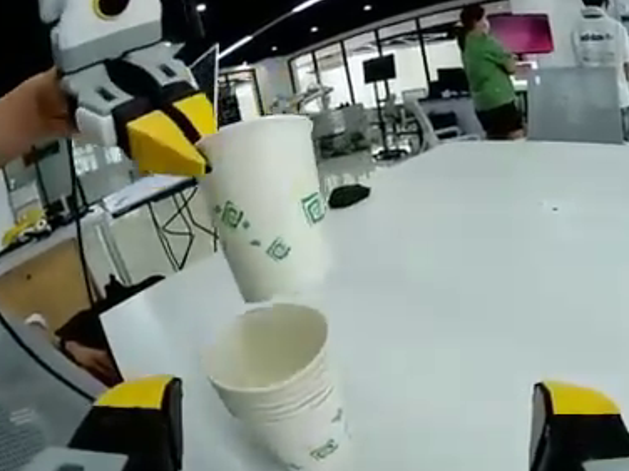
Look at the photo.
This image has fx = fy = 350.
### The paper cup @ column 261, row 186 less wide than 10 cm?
yes

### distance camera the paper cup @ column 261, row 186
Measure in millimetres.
157 mm

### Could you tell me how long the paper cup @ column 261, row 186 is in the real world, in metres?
0.082 m

